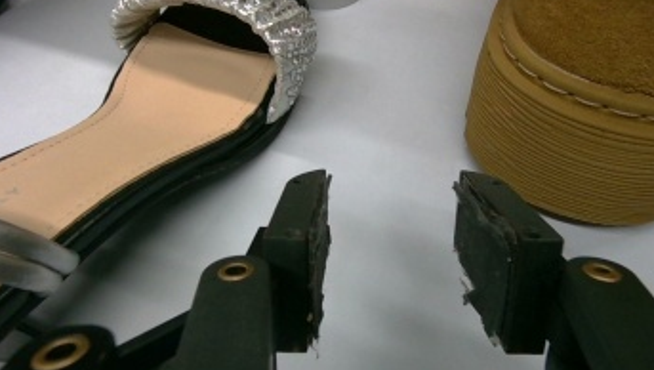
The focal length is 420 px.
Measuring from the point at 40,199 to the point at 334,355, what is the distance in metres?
0.093

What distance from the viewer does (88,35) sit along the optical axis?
0.234m

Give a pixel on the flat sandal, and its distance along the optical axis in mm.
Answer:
(172, 111), 167 mm

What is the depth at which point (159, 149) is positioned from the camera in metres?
0.143

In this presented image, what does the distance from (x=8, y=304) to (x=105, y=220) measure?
29 mm

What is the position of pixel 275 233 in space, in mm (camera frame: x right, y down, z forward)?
(-9, 8, 74)

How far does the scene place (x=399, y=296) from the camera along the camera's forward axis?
132 mm

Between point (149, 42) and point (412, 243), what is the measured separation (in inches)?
6.00

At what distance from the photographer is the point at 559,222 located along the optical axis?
0.139 m

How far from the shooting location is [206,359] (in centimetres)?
5.3

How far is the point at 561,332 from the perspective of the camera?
0.067 metres

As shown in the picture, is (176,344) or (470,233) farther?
(470,233)

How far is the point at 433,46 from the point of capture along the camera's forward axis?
0.657 ft

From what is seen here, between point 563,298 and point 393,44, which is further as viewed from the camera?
point 393,44

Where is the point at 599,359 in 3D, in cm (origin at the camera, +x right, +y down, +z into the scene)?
(3.6, 2.3, 5.2)

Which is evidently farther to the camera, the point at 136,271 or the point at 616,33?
the point at 136,271

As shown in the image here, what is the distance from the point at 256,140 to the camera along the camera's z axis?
16.4 centimetres

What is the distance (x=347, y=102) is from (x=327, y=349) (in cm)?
10.5
